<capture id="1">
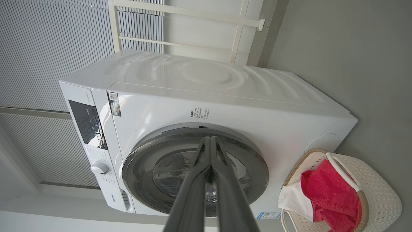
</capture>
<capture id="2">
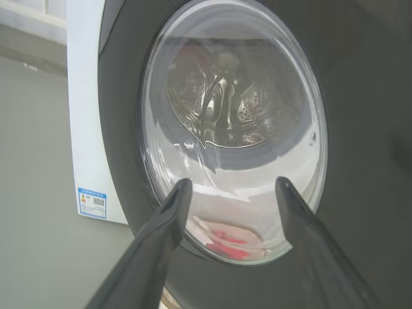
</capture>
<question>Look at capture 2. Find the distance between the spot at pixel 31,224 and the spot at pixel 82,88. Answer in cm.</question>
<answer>About 44.5 cm</answer>
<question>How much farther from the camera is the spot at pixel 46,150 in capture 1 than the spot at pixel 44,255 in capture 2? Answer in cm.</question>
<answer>128.3 cm</answer>
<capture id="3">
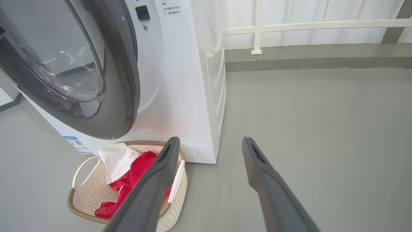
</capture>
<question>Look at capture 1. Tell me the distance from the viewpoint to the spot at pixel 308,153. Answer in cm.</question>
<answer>About 48.4 cm</answer>
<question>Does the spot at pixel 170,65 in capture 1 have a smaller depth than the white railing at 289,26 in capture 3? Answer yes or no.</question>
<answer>Yes</answer>
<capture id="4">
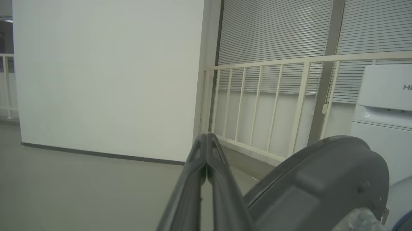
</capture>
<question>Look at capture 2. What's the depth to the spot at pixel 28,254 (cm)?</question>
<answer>About 54.6 cm</answer>
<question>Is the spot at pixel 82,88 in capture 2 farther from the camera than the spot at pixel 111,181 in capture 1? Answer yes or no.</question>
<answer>No</answer>
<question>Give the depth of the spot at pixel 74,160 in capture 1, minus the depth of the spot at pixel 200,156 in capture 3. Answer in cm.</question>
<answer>138.0 cm</answer>
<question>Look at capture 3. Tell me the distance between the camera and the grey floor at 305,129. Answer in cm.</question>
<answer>About 66.4 cm</answer>
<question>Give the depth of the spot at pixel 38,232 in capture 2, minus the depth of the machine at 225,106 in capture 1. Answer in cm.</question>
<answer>18.0 cm</answer>
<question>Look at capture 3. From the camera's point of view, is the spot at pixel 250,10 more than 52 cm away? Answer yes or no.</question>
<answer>Yes</answer>
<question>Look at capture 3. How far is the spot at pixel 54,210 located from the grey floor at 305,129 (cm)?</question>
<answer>About 101.5 cm</answer>
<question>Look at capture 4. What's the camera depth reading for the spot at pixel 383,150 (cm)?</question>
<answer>About 33.2 cm</answer>
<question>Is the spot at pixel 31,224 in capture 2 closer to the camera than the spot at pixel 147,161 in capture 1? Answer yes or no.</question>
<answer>No</answer>
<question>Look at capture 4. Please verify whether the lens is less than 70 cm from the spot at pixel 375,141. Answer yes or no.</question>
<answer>Yes</answer>
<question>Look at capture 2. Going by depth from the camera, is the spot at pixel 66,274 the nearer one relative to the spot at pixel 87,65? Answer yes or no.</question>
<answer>No</answer>
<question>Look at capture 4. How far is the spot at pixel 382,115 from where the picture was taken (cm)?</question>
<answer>About 33.4 cm</answer>
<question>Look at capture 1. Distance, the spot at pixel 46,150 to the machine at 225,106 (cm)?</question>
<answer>About 245.9 cm</answer>
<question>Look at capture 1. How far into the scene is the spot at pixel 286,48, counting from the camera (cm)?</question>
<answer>About 91.3 cm</answer>
